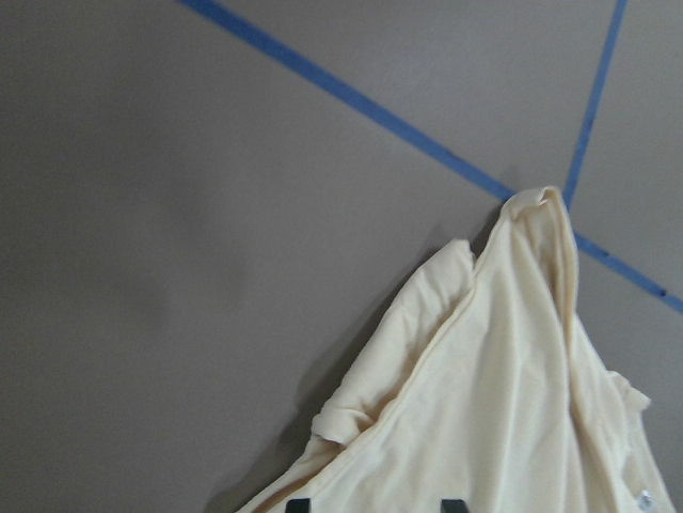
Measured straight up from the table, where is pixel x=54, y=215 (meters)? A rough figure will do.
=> 0.00 metres
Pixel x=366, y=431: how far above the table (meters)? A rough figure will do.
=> 0.02 metres
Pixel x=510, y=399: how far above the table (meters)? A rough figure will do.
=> 0.02 metres
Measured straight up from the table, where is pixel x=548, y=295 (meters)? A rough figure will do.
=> 0.02 metres
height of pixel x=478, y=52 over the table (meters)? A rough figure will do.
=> 0.00 metres
